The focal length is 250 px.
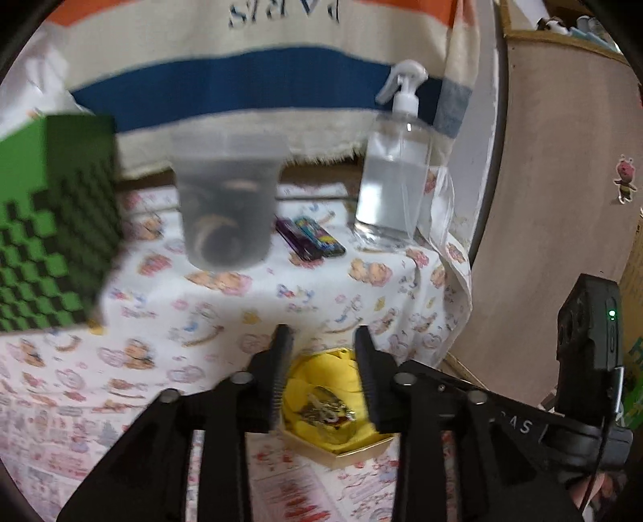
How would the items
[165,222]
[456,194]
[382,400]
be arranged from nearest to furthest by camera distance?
[382,400], [165,222], [456,194]

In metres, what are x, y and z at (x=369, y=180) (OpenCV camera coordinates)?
(0.053, -0.093, 0.248)

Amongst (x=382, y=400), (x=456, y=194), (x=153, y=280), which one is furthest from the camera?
(x=456, y=194)

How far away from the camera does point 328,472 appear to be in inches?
6.53

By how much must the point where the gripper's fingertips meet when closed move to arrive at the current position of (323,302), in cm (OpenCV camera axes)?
(0.3, -0.5, 7.8)

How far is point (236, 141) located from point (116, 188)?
6.24 inches

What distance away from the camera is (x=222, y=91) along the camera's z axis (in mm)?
178

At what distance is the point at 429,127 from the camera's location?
0.716 ft

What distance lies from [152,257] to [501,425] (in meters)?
0.249

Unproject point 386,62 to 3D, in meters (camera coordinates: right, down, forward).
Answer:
(0.075, -0.232, 0.200)

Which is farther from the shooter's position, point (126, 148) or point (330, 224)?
point (330, 224)

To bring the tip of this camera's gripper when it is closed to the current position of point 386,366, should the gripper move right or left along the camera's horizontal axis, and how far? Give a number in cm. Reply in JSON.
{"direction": "right", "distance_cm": 2.7}

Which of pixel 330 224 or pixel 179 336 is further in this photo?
pixel 330 224

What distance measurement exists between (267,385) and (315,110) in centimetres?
22.3

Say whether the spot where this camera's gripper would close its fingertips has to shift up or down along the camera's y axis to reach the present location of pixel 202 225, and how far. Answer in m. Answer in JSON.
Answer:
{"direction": "up", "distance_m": 0.066}

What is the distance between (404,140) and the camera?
0.223 m

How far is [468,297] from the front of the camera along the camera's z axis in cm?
28.1

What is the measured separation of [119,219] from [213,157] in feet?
0.494

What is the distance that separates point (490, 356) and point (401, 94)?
349 millimetres

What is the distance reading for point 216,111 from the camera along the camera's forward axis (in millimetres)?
188

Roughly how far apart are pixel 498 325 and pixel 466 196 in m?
0.183

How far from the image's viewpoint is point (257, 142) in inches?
5.72

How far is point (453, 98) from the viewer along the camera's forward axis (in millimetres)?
182

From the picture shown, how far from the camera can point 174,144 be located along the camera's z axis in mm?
135

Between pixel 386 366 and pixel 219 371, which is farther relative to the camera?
pixel 219 371

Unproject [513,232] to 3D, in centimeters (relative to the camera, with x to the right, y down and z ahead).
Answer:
(23.7, -4.4, 23.2)

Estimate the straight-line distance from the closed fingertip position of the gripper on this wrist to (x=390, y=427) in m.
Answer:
0.070
